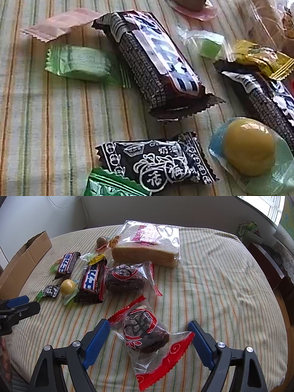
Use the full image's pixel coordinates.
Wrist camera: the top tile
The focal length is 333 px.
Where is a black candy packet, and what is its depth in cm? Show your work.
Pixel: (157, 166)
Opposite edges: (152, 139), (158, 192)
Span in pixels = √((158 − 152)² + (192 − 139)²) = 53 px
Physical span ≈ 2.3 cm
Distance from the camera = focal length × physical span / span in pixels = 333 × 2.3 / 53 = 14.5 cm
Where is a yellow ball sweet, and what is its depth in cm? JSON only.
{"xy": [251, 147], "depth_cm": 14.3}
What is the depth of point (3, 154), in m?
0.131
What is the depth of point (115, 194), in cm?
12.4
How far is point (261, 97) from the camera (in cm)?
16.7
